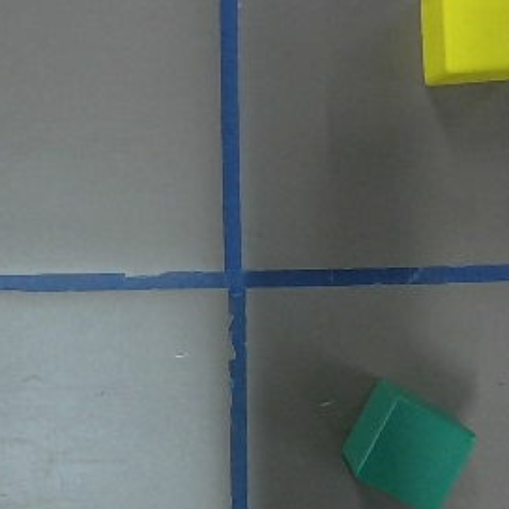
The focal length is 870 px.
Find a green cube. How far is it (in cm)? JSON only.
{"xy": [405, 450], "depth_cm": 45.8}
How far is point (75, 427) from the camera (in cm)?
50.3
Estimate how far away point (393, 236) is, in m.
0.496
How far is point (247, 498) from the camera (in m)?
0.510
